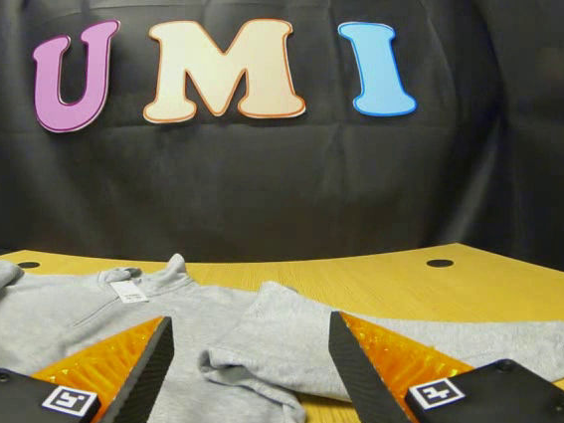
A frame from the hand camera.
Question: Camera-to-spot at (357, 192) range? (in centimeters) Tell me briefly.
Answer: Around 73.8 centimeters.

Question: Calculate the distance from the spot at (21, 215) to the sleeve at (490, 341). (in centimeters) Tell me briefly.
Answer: 100.5 centimeters

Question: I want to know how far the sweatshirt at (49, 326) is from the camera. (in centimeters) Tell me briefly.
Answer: It's roughly 27.7 centimeters from the lens.

